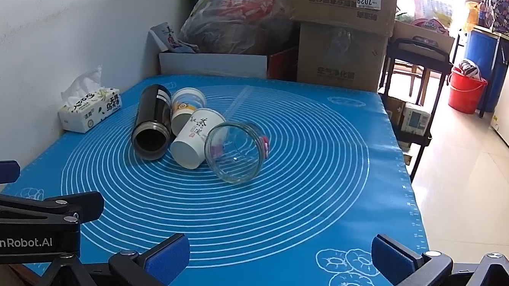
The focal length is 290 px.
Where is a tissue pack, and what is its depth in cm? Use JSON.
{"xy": [79, 117], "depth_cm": 45.8}
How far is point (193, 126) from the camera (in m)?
0.395
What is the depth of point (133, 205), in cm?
33.1
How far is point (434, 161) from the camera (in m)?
1.352
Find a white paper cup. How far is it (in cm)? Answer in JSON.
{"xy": [187, 146], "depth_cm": 37.5}
